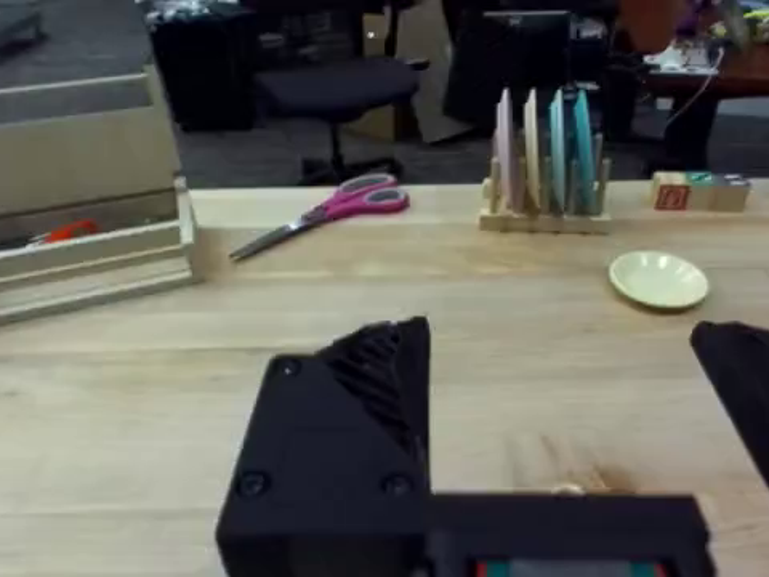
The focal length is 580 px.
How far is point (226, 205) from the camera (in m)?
0.627
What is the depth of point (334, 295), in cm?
49.8
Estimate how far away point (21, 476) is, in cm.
35.3
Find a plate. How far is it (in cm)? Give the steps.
Location: (654, 278)
Endpoints: (610, 275), (709, 285)
Apparent size = √((709 − 610)² + (285 − 275)²) = 100 px
Real size ≈ 8.0 cm
Distance = focal length × real size ÷ apparent size = 580 × 8.0 ÷ 100 = 46.4 cm
